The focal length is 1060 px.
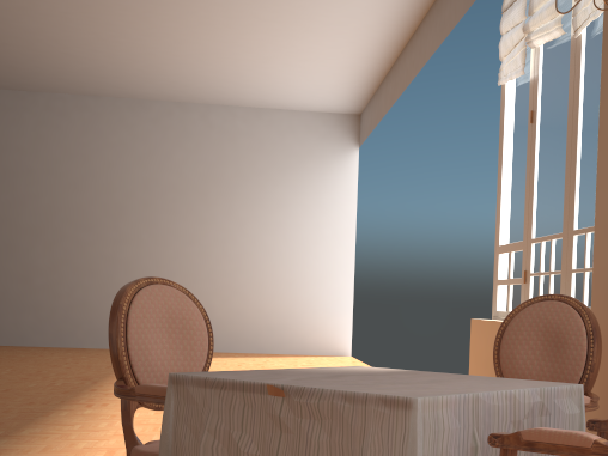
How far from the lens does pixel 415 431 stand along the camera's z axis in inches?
86.3

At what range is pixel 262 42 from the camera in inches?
524

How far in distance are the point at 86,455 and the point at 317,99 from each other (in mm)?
11491

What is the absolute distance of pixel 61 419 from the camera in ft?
24.4

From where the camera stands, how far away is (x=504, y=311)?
276 inches

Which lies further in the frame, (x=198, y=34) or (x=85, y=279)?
(x=85, y=279)

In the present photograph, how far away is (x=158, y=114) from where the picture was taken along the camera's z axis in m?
17.6

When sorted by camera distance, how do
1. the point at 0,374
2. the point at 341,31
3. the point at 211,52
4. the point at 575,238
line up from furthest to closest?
1. the point at 211,52
2. the point at 341,31
3. the point at 0,374
4. the point at 575,238

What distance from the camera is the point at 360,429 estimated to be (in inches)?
90.3

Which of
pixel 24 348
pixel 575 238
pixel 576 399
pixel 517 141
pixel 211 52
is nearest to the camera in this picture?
pixel 576 399

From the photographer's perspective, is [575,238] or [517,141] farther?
[517,141]

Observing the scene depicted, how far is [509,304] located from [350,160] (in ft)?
35.9

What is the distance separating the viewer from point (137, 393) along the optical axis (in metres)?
3.02

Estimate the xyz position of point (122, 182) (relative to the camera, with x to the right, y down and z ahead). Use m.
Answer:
(-2.86, -0.70, 17.49)

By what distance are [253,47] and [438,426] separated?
1167 centimetres

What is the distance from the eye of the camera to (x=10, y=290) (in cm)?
1727

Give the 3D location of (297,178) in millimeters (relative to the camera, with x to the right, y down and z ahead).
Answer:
(-95, -793, 17654)

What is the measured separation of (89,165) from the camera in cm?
1748

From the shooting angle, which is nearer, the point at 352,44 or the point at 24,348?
the point at 352,44

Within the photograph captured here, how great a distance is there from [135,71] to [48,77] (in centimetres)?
159

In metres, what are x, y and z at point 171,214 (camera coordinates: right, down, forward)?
(-2.10, -0.19, 17.50)

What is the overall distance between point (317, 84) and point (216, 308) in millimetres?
4174

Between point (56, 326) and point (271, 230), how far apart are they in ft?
12.1
